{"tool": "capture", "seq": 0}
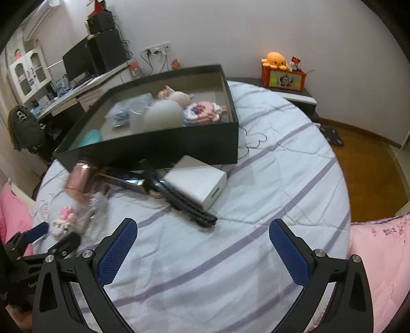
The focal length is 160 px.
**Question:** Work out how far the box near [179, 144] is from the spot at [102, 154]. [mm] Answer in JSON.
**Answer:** {"answer_mm": 103}

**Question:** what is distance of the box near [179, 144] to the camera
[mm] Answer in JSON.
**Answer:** {"answer_mm": 156}

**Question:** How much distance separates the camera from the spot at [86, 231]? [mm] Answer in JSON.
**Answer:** {"answer_mm": 140}

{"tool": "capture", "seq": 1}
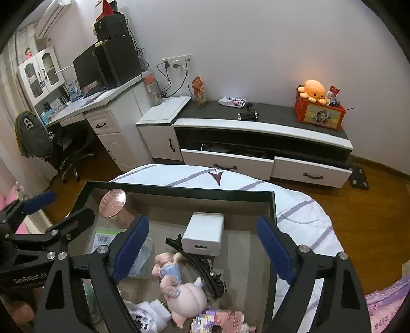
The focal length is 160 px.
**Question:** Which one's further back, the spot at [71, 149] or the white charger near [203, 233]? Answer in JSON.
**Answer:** {"answer": "spot at [71, 149]"}

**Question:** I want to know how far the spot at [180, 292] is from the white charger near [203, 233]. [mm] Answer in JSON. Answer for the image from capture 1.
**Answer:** {"answer_mm": 66}

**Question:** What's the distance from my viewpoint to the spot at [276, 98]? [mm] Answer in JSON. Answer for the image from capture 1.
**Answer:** {"answer_mm": 953}

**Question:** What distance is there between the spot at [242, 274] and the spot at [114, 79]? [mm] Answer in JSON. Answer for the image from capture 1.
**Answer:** {"answer_mm": 1196}

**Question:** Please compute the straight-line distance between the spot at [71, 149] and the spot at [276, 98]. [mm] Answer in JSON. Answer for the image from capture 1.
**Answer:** {"answer_mm": 2027}

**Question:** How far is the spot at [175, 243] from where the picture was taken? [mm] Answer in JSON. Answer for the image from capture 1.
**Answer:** {"answer_mm": 169}

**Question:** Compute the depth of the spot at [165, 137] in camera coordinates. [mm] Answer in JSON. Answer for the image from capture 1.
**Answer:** {"answer_mm": 1053}

